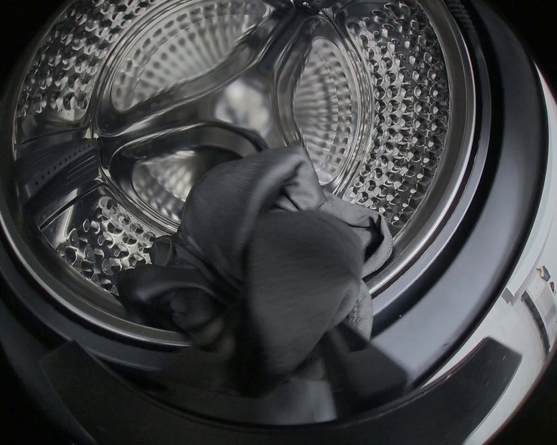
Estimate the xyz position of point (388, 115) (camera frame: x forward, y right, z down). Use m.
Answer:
(0.201, 0.204, -0.197)

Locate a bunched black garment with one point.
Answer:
[278,266]

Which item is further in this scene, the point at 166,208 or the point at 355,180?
the point at 355,180

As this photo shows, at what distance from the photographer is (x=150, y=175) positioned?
0.194 metres

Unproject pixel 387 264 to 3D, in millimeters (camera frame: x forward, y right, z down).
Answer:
(102, 87, 33)

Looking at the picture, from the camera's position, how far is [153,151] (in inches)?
6.89

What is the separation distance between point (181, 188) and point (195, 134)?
9.7cm

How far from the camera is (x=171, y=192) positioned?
22.6cm

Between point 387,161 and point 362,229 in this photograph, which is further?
point 387,161

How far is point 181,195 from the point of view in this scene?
236 millimetres

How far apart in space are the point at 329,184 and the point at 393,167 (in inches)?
5.26

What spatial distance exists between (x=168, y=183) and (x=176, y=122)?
10.3 centimetres

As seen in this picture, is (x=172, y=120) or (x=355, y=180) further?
(x=355, y=180)

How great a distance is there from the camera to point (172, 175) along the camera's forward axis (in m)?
0.211

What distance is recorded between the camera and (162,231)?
0.221 meters

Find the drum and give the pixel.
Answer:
(174, 76)

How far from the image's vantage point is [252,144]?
0.640 feet

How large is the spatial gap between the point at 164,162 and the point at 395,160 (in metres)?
0.388

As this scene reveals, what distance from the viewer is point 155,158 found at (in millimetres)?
183
